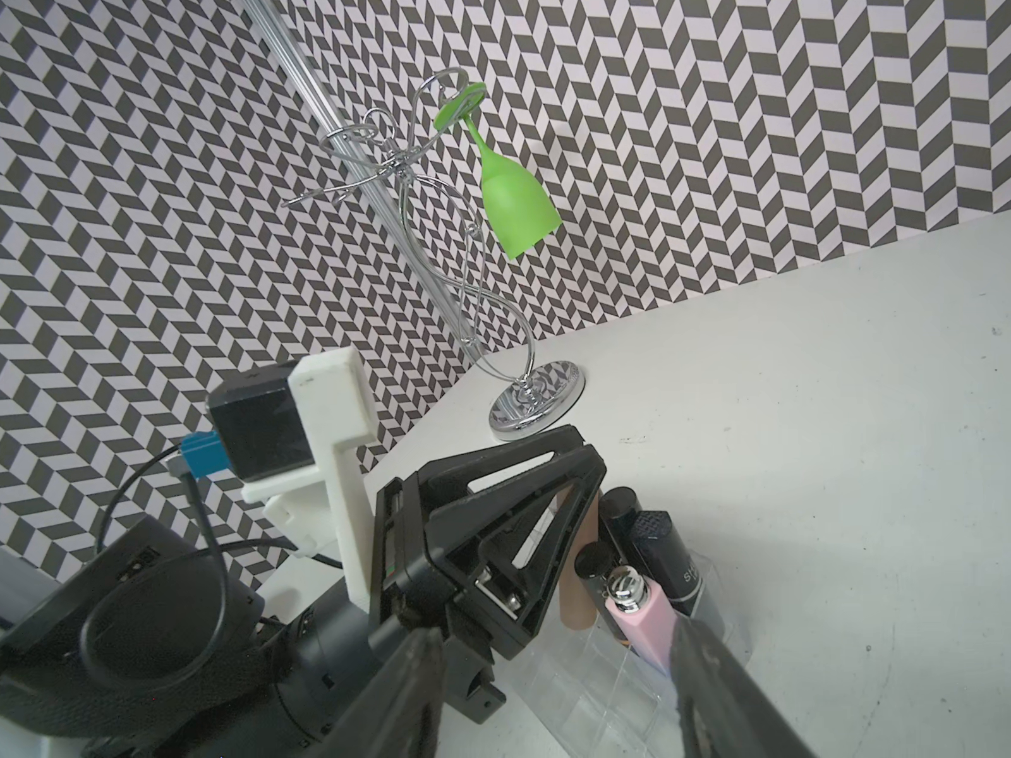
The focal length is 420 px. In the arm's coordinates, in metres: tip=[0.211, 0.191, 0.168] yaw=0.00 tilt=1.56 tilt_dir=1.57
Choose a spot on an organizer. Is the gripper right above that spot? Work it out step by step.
Organizer: pixel (582, 717)
Going straight down, the gripper lands: below the picture
Offset right in the picture: about -0.058 m
Offset up in the picture: about 0.076 m
Picture right, in the arm's axes = (cos(yaw), sin(yaw)) = (cos(0.00), sin(0.00)) = (1.000, 0.000)
Picture up, in the arm's axes = (-sin(yaw), cos(yaw)) = (0.000, 1.000)
Move = offset right * picture right + offset up * picture up = -0.058 * (1.000, 0.000) + 0.076 * (0.000, 1.000) = (-0.058, 0.076) m
Goal = tip + move = (0.211, 0.191) + (-0.058, 0.076) = (0.153, 0.267) m
Distance to move = sqrt((-0.058)^2 + 0.076^2) = 0.096 m
Lined up (within 0.02 m)? 0.096 >= 0.02, so no
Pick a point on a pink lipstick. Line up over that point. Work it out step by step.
Pink lipstick: pixel (641, 625)
Going straight down, the gripper lands: below the picture
Offset right in the picture: about 0.005 m
Offset up in the picture: about 0.057 m
Picture right, in the arm's axes = (cos(yaw), sin(yaw)) = (cos(0.00), sin(0.00)) = (1.000, 0.000)
Picture up, in the arm's axes = (-sin(yaw), cos(yaw)) = (0.000, 1.000)
Move = offset right * picture right + offset up * picture up = 0.005 * (1.000, 0.000) + 0.057 * (0.000, 1.000) = (0.005, 0.057) m
Goal = tip + move = (0.211, 0.191) + (0.005, 0.057) = (0.216, 0.248) m
Distance to move = sqrt(0.005^2 + 0.057^2) = 0.057 m
Already lined up (within 0.02 m)? 0.057 >= 0.02, so no
